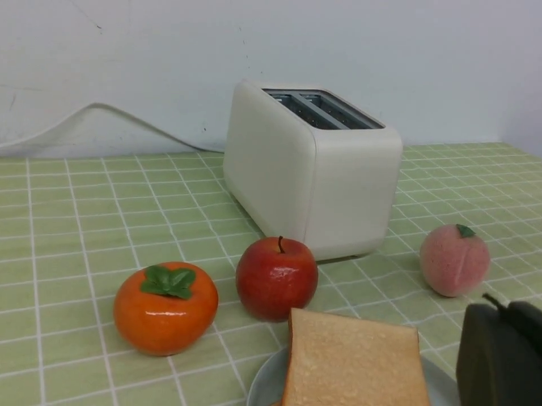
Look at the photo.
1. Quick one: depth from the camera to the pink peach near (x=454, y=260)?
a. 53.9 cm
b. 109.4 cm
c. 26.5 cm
a
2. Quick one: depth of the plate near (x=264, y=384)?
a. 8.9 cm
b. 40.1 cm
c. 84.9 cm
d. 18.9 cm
b
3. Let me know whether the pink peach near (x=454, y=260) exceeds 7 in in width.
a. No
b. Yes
a
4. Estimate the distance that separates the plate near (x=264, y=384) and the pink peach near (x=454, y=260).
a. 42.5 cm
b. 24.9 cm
b
